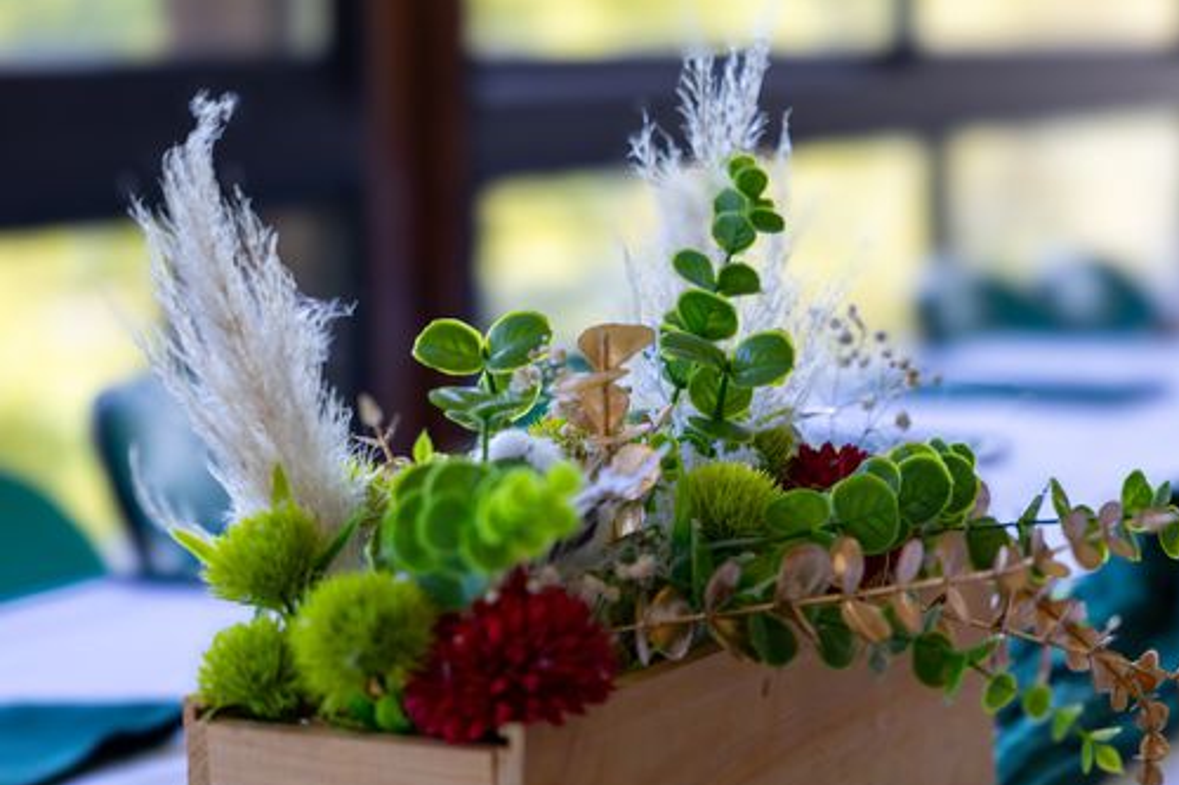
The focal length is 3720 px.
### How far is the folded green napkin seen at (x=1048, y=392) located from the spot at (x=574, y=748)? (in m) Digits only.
2.23

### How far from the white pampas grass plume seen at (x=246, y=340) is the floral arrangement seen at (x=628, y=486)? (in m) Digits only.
0.19

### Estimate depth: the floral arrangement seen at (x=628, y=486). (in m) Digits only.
1.67

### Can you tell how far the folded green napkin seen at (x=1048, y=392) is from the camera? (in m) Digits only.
3.87

